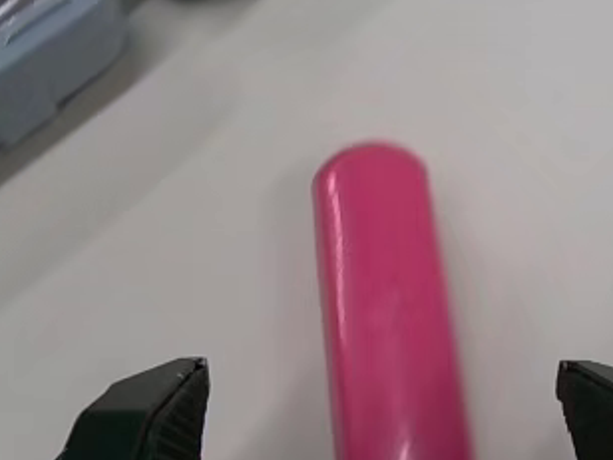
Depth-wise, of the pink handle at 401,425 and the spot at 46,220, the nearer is the pink handle at 401,425.
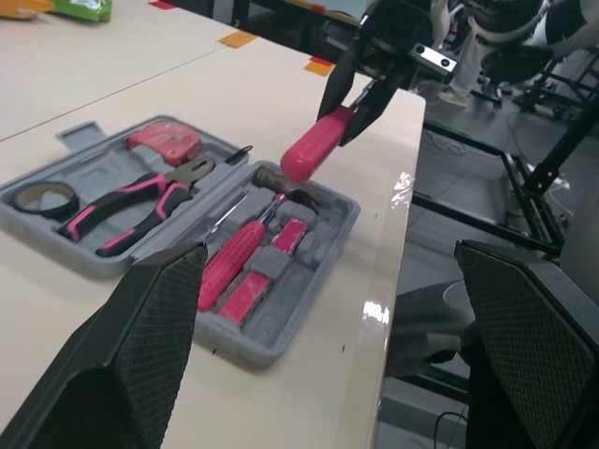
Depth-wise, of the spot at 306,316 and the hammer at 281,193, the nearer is the spot at 306,316.
